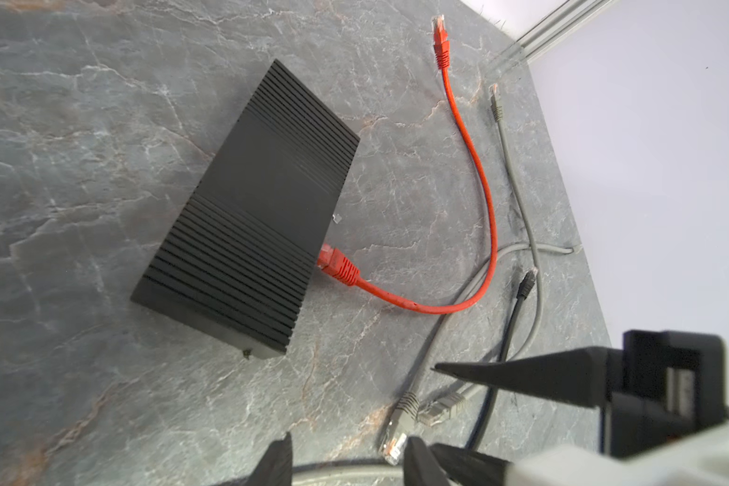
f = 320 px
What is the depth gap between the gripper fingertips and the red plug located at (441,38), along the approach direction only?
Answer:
around 30.5 centimeters
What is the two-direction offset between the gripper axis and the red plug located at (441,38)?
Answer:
right 10.0 centimeters, then up 14.3 centimeters
